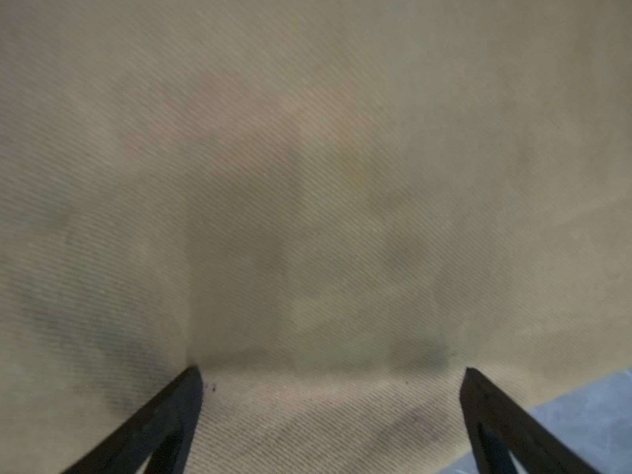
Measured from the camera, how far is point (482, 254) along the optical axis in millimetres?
105

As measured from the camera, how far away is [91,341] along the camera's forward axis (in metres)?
0.098

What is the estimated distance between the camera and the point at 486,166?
0.311 feet

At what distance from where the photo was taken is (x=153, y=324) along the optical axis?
0.325ft

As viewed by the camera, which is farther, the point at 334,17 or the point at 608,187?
the point at 608,187

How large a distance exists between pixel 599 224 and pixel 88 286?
0.197 meters

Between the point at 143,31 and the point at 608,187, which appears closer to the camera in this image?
the point at 143,31

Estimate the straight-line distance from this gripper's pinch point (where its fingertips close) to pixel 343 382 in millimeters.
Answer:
21

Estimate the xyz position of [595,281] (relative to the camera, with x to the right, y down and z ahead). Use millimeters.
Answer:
(128, 19, 114)

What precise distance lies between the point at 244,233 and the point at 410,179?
0.202ft

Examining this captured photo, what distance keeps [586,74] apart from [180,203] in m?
0.147

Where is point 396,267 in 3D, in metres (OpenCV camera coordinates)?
(0.032, 0.011, 0.103)

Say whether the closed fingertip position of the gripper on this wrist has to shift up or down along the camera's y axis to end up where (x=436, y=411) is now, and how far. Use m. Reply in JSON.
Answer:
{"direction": "down", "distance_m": 0.028}

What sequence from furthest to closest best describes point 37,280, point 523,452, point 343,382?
point 343,382, point 37,280, point 523,452

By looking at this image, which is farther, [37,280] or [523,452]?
[37,280]

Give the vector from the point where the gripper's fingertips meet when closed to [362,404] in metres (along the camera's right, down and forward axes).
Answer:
(0.015, 0.020, 0.022)

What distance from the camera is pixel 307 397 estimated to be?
0.373 feet

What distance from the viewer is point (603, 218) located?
105 mm

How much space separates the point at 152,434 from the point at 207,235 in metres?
0.053

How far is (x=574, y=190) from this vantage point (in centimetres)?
10.0

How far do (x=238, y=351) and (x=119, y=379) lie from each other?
43 mm

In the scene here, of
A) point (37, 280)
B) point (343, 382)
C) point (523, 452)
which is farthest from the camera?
point (343, 382)

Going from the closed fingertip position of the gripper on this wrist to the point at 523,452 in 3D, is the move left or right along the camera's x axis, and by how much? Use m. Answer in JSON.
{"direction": "right", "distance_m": 0.045}

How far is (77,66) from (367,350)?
129 mm

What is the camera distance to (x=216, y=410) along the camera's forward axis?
0.108 metres

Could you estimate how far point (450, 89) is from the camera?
0.086m

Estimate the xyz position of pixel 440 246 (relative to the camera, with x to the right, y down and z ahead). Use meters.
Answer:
(0.050, 0.004, 0.103)
